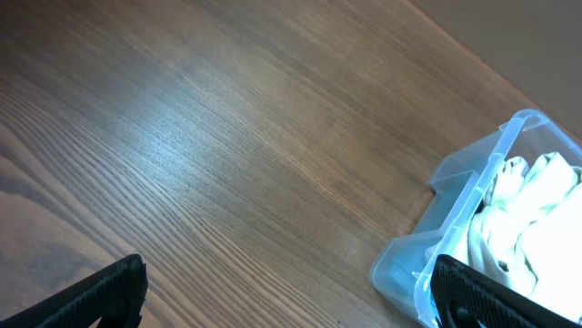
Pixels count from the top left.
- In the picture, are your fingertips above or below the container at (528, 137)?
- below
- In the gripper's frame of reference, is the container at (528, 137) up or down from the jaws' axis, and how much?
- 5.3 centimetres down
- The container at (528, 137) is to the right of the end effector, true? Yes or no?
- yes
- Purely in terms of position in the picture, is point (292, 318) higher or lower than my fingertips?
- lower
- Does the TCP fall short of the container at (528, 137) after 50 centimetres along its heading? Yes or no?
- no
